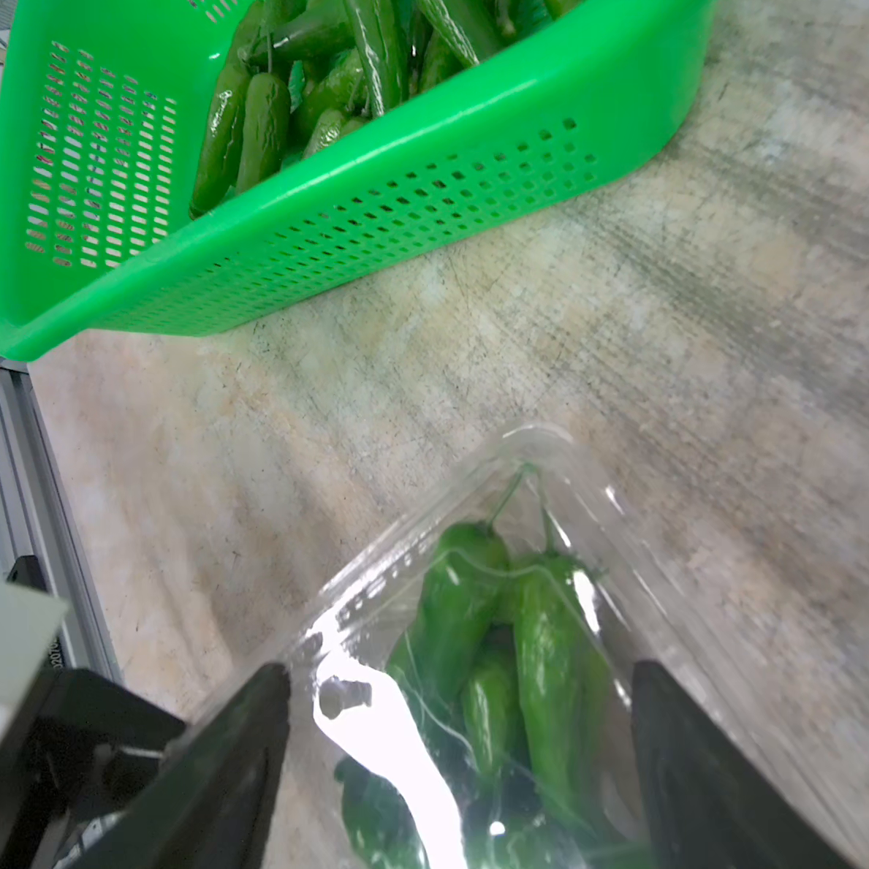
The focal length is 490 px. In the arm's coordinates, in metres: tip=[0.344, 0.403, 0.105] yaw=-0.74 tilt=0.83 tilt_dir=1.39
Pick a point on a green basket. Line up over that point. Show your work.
Green basket: at (544, 123)
Spot straight below the gripper: (544, 652)
Error right in the picture ≈ 0.014 m
Error up in the picture ≈ 0.132 m
Picture right, in the arm's axes = (cos(yaw), sin(yaw)) = (cos(-0.74), sin(-0.74)) = (0.738, -0.674)
Picture up, in the arm's axes = (-sin(yaw), cos(yaw)) = (0.674, 0.738)
Move = error right × picture right + error up × picture up = 0.014 × (0.738, -0.674) + 0.132 × (0.674, 0.738) = (0.099, 0.088) m
Target = tip + move = (0.344, 0.403) + (0.099, 0.088) = (0.443, 0.491) m
Distance to move = √(0.099² + 0.088²) = 0.132 m
Already lined up (within 0.02 m)? 0.132 ≥ 0.02, so no
